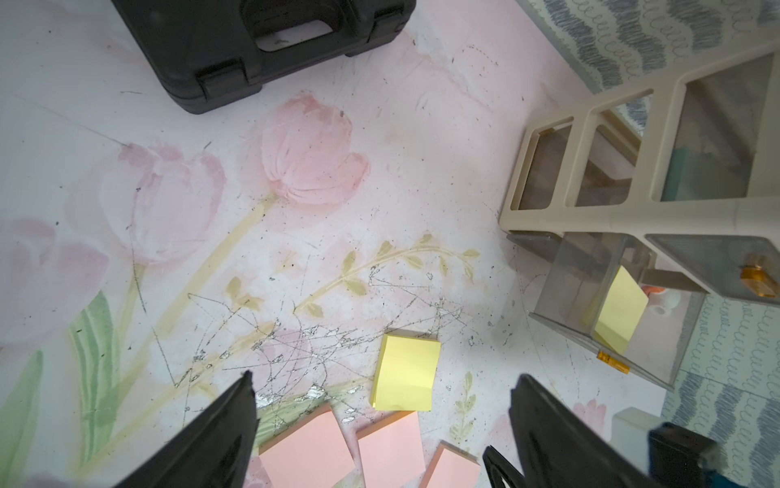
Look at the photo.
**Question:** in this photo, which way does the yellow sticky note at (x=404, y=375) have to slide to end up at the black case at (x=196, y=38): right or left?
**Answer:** left

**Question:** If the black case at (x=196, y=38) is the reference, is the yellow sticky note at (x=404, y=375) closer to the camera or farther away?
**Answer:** farther

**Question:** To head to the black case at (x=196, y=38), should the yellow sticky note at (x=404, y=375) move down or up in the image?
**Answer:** up

